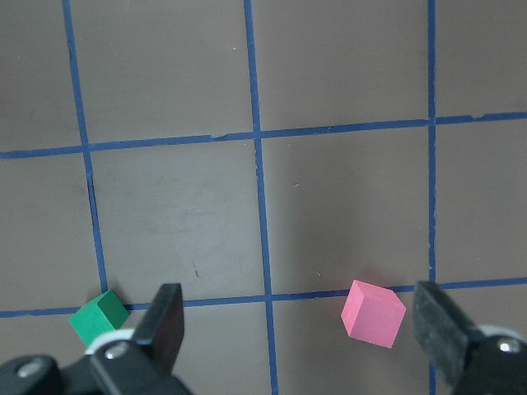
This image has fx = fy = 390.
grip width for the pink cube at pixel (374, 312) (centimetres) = 7.9
